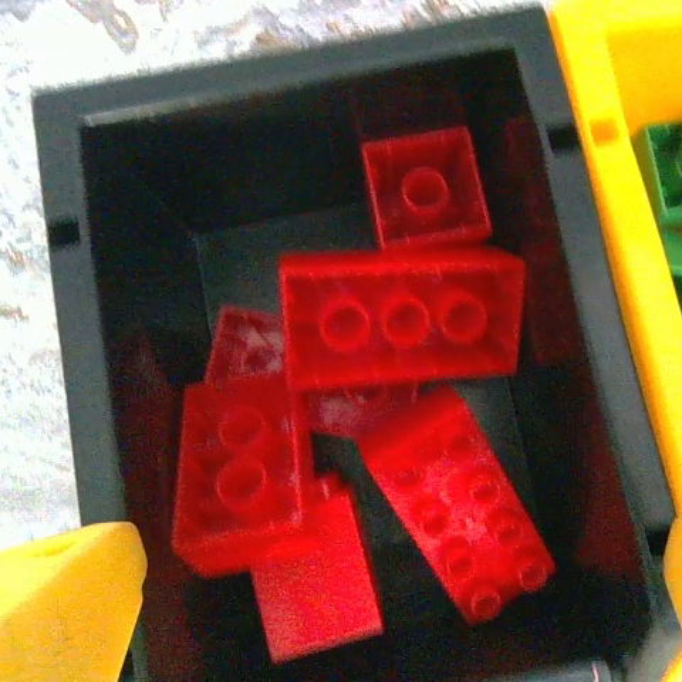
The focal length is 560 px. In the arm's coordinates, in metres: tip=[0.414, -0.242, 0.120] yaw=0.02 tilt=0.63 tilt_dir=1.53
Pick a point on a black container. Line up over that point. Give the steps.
Black container: at (61, 284)
Going straight down, the gripper lands at: (392, 510)
Offset right in the image: about -0.072 m
Offset up in the image: about 0.050 m
Image right, in the arm's axes = (cos(yaw), sin(yaw)) = (cos(0.02), sin(0.02)) = (1.000, 0.020)
Image up, in the arm's axes = (-sin(yaw), cos(yaw)) = (-0.020, 1.000)
Move = offset right * image right + offset up * image up = -0.072 * (1.000, 0.020) + 0.050 * (-0.020, 1.000) = (-0.073, 0.049) m
Target = tip + move = (0.414, -0.242) + (-0.073, 0.049) = (0.341, -0.193) m
Distance to move = sqrt((-0.073)^2 + 0.049^2) = 0.088 m
Lined up before moving (within 0.02 m)? 0.088 >= 0.02, so no
